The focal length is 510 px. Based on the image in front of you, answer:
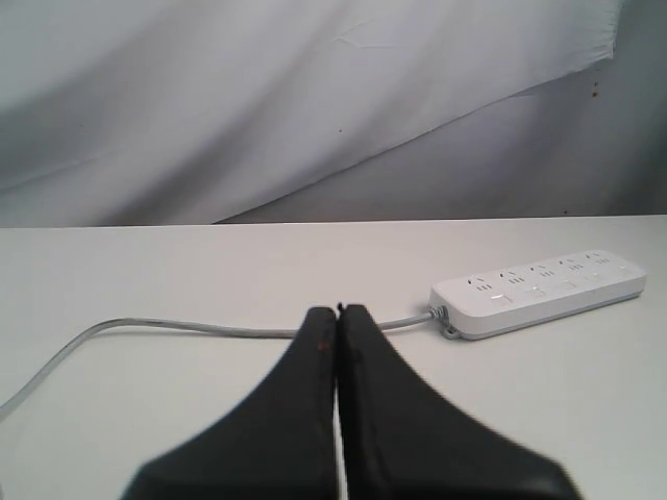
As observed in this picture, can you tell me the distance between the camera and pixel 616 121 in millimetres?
1128

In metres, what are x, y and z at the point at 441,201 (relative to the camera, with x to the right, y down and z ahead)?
(0.240, -0.055, 1.123)

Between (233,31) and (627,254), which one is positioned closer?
(627,254)

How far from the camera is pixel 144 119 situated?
0.922 meters

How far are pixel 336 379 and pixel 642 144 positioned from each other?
126.9 centimetres

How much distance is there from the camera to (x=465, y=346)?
1.561 ft

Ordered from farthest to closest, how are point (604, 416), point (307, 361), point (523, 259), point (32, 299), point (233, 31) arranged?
point (233, 31) > point (523, 259) > point (32, 299) > point (604, 416) > point (307, 361)

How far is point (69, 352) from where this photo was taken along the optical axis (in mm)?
451

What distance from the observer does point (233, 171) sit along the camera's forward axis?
99.0 centimetres

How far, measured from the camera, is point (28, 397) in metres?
0.399

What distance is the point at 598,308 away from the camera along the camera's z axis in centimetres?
54.4

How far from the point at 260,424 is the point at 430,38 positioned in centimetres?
101.8

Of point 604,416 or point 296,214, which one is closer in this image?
point 604,416

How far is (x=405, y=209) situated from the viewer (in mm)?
1110

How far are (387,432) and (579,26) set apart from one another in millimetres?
1181

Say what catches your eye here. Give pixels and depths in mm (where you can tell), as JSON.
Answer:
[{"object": "cord", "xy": [188, 327]}, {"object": "power strip", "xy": [542, 291], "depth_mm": 519}]

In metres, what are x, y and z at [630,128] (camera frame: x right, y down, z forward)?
(0.652, -0.215, 1.133)

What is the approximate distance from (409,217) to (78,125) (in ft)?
2.187
